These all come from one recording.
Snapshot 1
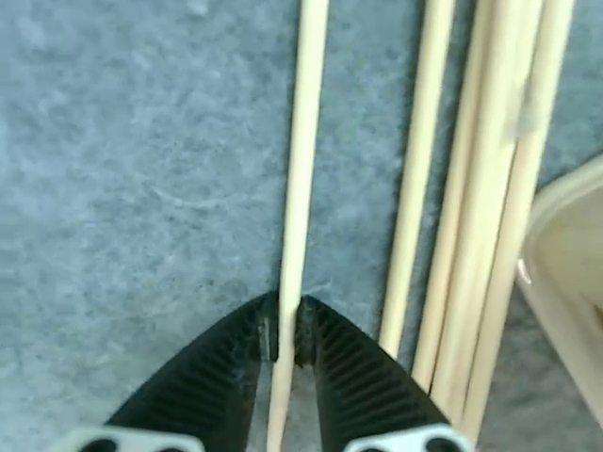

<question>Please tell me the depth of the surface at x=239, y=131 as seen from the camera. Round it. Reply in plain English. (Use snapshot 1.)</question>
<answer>Depth: 10 cm.</answer>
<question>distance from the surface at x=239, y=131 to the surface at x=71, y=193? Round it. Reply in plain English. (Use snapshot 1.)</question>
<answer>I'd say 5 cm.</answer>
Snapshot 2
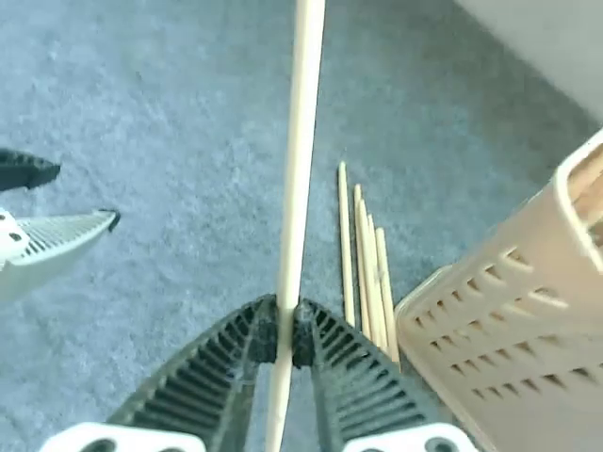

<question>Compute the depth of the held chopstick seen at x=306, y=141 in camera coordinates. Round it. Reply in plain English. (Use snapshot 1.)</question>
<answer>It's roughly 10 cm from the lens.</answer>
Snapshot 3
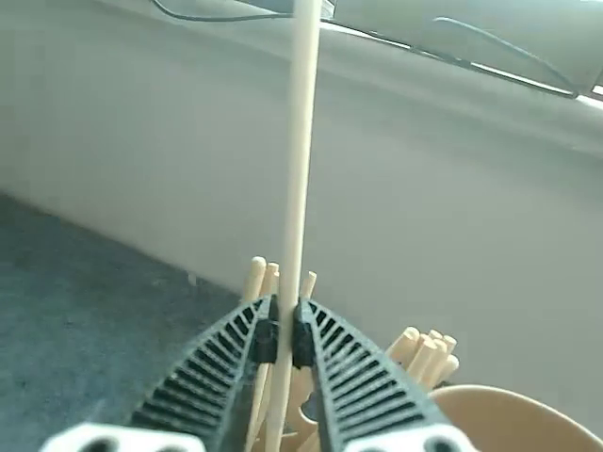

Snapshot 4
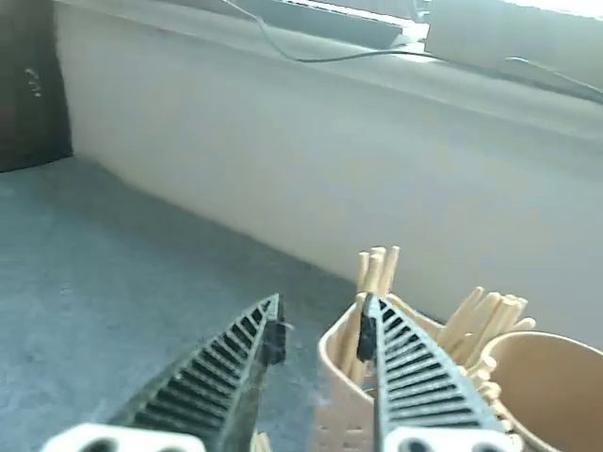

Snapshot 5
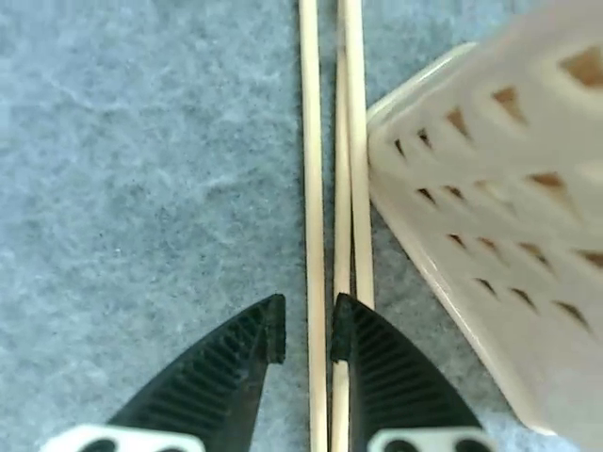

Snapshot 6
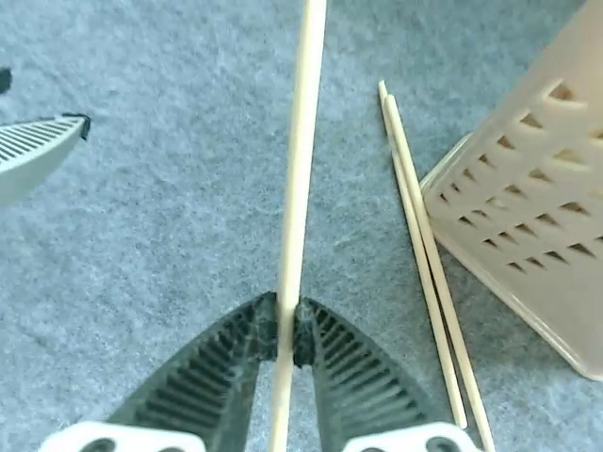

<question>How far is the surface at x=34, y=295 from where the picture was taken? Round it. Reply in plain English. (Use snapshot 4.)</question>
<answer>Roughly 42 cm.</answer>
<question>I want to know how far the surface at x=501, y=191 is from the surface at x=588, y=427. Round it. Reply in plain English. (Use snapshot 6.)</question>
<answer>It comes to 14 cm.</answer>
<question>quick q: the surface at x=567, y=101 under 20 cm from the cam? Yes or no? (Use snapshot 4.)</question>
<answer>No</answer>
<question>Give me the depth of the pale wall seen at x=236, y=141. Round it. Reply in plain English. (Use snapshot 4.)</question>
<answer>I'd estimate 54 cm.</answer>
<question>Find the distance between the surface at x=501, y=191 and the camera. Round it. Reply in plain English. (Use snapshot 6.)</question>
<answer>Approximately 17 cm.</answer>
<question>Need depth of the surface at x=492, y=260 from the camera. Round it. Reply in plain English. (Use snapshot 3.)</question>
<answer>Somewhere near 36 cm.</answer>
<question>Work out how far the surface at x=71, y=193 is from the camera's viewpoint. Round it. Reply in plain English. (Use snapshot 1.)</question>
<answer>Its depth is about 11 cm.</answer>
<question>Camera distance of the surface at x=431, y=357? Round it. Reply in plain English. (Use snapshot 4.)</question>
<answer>The depth is 10 cm.</answer>
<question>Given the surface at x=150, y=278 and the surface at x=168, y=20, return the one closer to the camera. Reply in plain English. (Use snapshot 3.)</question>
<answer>The surface at x=168, y=20 is closest.</answer>
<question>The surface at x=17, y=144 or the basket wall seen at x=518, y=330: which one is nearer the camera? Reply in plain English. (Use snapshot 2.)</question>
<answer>That would be the basket wall seen at x=518, y=330.</answer>
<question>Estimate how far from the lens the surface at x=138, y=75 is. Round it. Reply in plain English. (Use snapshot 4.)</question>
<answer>Estimated at 58 cm.</answer>
